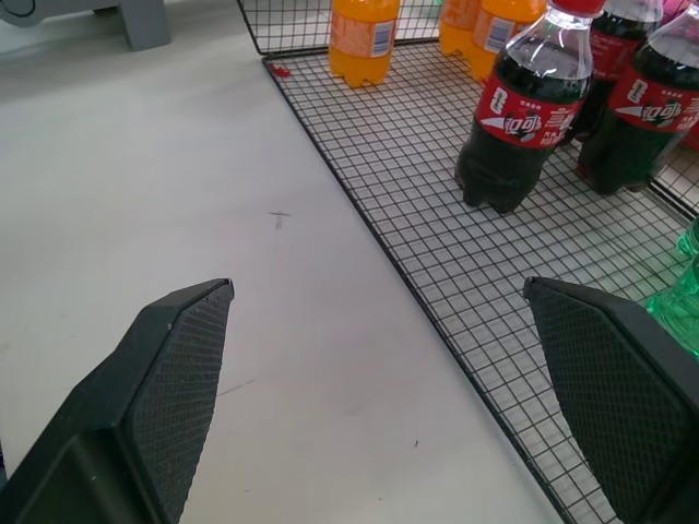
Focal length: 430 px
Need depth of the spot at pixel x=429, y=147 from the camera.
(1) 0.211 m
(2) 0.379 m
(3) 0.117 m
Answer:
2
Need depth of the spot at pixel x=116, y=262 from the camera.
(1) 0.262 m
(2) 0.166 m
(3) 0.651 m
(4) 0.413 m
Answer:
1
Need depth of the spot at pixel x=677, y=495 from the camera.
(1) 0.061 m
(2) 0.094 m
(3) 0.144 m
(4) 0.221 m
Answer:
1
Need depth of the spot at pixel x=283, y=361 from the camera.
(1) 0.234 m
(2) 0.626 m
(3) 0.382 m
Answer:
1
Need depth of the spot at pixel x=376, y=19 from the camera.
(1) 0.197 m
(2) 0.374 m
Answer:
2
